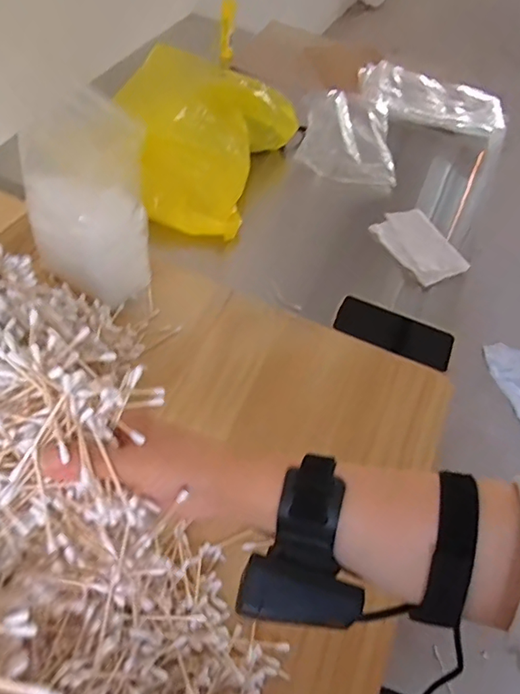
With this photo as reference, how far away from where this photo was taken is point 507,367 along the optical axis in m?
1.321

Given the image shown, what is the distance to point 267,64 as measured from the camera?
1304 millimetres

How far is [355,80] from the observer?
1212mm

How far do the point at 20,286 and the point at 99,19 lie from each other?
140.3 centimetres

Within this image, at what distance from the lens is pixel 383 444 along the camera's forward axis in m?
0.549

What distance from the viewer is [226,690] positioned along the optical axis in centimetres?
38.6

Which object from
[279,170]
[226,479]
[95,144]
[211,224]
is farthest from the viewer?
[279,170]

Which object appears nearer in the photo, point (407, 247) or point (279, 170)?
point (407, 247)

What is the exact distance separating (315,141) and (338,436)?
0.673 m

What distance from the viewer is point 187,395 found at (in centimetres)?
57.6

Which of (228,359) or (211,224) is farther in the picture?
(211,224)

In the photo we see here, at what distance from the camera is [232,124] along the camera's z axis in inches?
33.44

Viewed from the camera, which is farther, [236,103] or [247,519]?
[236,103]

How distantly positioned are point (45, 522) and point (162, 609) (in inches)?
5.68

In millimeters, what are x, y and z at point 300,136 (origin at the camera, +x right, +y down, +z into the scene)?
(81, -420, 1025)

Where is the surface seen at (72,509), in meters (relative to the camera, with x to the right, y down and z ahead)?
(-0.116, 0.101, 0.317)

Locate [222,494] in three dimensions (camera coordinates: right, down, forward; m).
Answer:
(-0.024, 0.092, 0.320)

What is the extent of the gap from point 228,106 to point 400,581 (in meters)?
0.783

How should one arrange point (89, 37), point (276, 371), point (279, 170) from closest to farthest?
point (276, 371) < point (279, 170) < point (89, 37)

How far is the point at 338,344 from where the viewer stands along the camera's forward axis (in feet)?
2.022

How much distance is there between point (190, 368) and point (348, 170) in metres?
0.539

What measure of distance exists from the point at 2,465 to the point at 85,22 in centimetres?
166.5

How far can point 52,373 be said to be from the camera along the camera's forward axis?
29.8 centimetres
